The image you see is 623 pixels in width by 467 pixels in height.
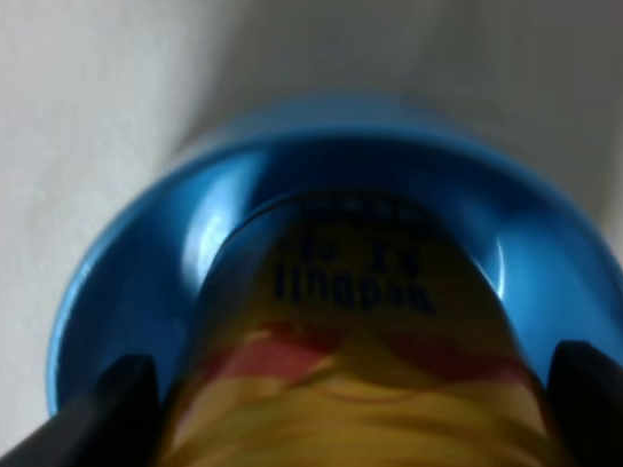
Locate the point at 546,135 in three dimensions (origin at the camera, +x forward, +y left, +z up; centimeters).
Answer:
(16.9, -5.7, 2.4)

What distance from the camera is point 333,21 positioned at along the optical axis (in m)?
0.16

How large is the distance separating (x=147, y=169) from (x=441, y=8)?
80 mm

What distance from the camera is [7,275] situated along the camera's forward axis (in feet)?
0.61

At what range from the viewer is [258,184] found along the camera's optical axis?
172 millimetres

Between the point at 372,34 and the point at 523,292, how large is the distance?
0.07 meters

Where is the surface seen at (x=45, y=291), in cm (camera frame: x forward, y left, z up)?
(18.7, 7.1, -1.5)

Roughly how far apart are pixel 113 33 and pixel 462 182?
89mm

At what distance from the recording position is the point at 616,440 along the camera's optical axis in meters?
0.09

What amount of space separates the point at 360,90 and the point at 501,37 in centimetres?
3.4

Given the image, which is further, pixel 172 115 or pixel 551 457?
pixel 172 115

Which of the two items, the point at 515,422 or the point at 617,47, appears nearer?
the point at 515,422

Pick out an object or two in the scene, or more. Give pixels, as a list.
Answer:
- blue bowl (123, 298)

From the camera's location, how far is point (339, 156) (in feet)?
0.57

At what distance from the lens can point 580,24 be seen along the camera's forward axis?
16.0 centimetres

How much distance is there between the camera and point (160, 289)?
6.51 inches

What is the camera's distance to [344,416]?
0.10m
